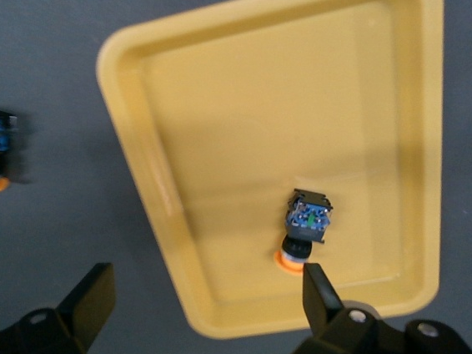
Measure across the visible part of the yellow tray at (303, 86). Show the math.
Physical span ≈ 26.5 cm
Edges: (142, 200), (441, 126)
Span in pixels = √((441 − 142)² + (200 − 126)²) = 308 px
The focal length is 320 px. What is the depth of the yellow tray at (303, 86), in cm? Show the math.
Depth = focal length × physical span / span in pixels = 320 × 26.5 / 308 = 27.5 cm
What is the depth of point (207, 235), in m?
0.343
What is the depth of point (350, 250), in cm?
34.3
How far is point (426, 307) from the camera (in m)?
0.372
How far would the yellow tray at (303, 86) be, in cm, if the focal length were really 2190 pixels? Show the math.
Depth = focal length × physical span / span in pixels = 2190 × 26.5 / 308 = 188.4 cm
